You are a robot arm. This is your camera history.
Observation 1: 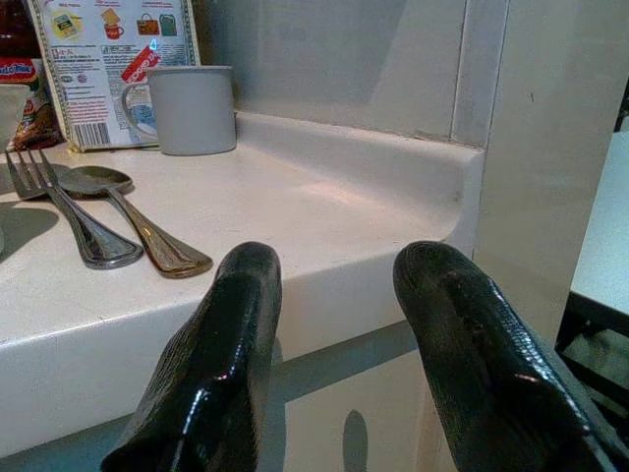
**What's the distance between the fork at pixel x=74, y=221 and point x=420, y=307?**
About 175 millimeters.

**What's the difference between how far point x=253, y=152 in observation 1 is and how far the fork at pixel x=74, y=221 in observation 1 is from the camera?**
About 190 millimeters.

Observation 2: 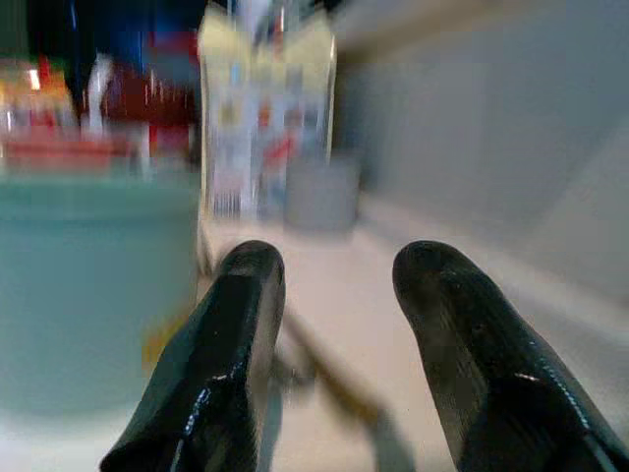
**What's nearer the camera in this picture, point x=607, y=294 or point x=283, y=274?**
Point x=283, y=274.

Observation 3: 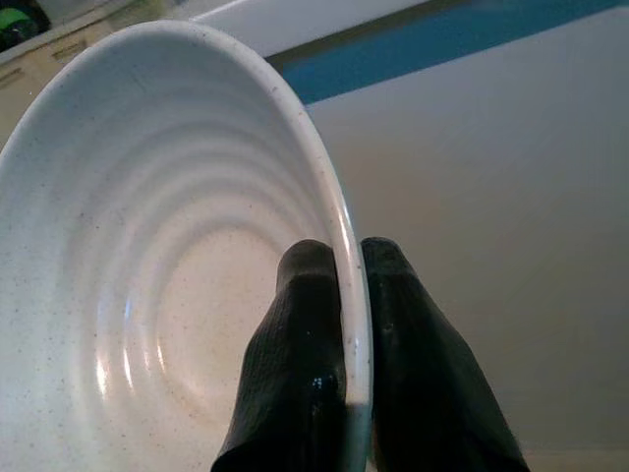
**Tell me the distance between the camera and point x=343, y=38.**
About 259 millimeters.

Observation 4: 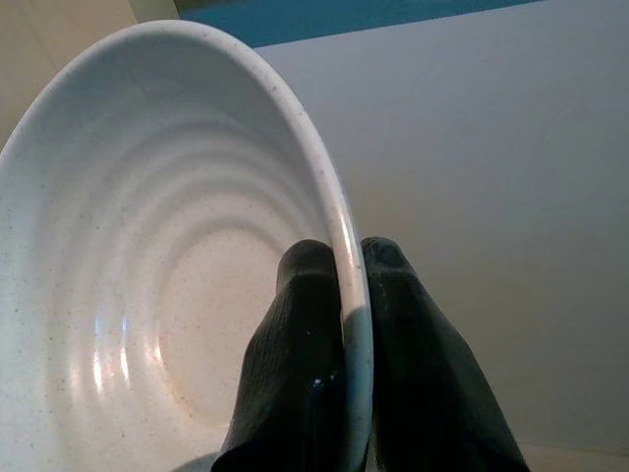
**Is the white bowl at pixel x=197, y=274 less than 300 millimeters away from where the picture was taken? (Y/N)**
Y.

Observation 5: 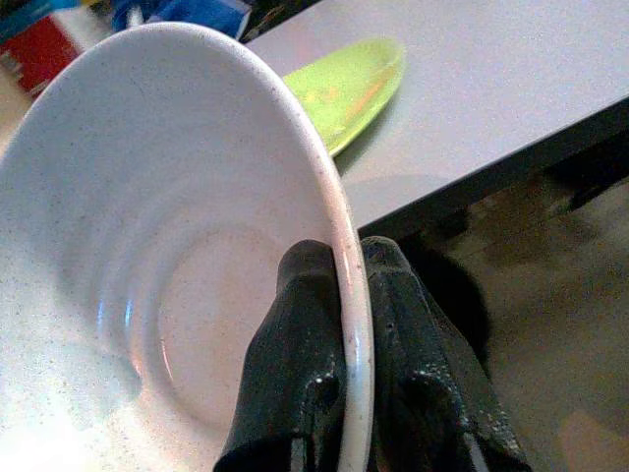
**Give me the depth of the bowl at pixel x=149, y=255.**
About 154 millimeters.

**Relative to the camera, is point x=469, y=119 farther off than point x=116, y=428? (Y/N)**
Y.

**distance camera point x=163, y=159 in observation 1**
About 376 millimeters.

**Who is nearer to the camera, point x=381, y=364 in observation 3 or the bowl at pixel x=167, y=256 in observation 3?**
Point x=381, y=364 in observation 3.

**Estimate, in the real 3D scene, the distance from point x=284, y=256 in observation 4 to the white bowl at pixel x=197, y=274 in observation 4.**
About 69 millimeters.

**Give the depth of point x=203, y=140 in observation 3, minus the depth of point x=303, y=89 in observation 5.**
-230 millimeters.

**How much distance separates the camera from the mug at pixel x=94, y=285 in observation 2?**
About 129 millimeters.

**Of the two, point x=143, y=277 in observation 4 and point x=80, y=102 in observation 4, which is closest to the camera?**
Point x=80, y=102 in observation 4.

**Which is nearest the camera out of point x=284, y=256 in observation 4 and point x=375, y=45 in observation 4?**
Point x=284, y=256 in observation 4.

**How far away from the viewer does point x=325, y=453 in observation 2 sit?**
About 138 millimeters.

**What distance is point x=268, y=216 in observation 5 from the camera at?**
About 127 millimeters.

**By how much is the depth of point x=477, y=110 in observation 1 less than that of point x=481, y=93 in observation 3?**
106 millimeters.

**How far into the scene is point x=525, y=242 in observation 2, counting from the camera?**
About 234 millimeters.

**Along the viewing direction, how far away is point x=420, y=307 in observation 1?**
About 89 millimeters.

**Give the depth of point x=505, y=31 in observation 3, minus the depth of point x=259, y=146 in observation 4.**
131 millimeters.

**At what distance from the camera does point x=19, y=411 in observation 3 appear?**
About 143 millimeters.

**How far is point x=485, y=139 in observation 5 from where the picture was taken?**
About 199 millimeters.

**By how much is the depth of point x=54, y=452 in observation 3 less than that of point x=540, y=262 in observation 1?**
81 millimeters.

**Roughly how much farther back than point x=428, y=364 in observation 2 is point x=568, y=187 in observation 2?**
About 121 millimeters.

